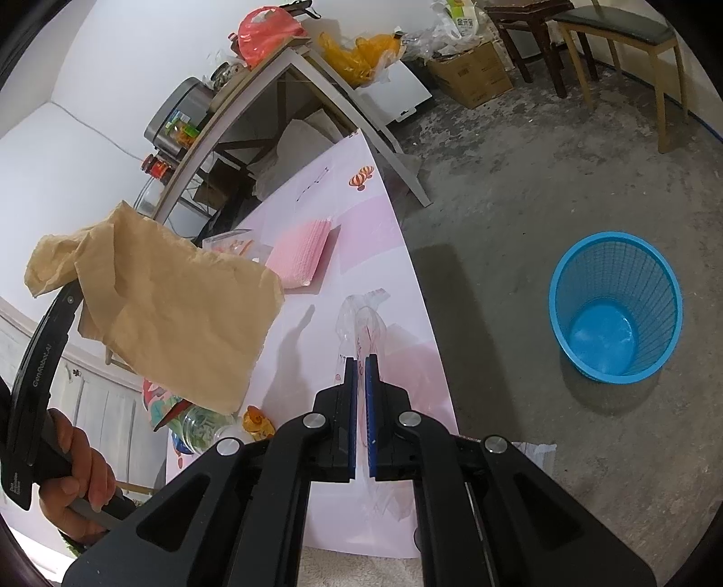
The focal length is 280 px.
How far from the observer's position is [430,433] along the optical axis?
7.1 cm

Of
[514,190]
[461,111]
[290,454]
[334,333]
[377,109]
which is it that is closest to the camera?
[290,454]

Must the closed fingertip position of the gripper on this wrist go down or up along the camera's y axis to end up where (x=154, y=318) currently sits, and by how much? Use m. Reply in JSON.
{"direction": "up", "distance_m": 0.023}

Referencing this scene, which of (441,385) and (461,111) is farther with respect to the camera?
(461,111)

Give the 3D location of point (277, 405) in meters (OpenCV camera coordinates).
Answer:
(-0.083, 0.110, 0.263)

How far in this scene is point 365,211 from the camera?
0.314 metres

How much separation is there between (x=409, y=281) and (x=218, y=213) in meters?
1.306

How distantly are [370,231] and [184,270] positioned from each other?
190 millimetres

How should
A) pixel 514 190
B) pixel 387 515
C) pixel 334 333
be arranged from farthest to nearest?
1. pixel 514 190
2. pixel 334 333
3. pixel 387 515

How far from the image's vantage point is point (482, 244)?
2.420ft

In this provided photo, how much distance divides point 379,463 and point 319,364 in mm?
189

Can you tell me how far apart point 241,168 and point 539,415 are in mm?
2178

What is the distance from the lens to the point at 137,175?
1.573 metres

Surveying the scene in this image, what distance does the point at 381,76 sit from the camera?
1146 millimetres

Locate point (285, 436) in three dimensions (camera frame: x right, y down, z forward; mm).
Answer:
(-21, 40, 71)

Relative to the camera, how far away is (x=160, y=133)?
1.986ft

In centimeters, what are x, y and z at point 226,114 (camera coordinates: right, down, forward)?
(-37.1, -51.6, 59.1)

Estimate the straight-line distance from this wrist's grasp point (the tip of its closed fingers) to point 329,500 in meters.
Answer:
0.131

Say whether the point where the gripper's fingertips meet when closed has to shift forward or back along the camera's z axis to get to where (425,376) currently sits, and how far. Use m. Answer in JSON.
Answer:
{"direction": "forward", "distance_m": 0.052}

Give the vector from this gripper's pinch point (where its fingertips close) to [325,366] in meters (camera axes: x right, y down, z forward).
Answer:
(-0.031, 0.025, 0.115)

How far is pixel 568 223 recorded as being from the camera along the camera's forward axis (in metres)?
0.568

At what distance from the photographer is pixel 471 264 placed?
2.417 feet

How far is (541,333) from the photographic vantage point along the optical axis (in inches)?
21.03

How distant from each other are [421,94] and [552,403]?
59.55 inches

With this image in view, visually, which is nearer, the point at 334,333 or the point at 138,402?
the point at 334,333

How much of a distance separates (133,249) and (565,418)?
700 millimetres

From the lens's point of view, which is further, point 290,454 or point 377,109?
point 377,109
